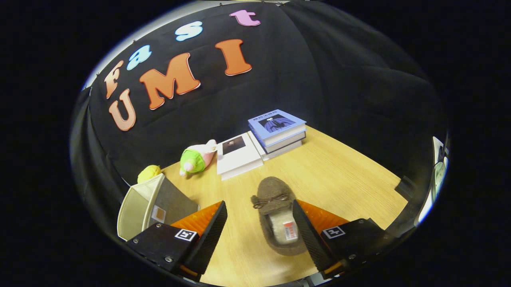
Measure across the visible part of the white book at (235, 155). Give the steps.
Actual size ≈ 16.3 cm
Edge pixels: (217, 163), (256, 147)
Size in pixels = √((256 - 217)² + (163 - 147)²) = 42 px
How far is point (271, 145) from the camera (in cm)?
41.0
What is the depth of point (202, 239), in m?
0.063
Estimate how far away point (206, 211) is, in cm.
10.9
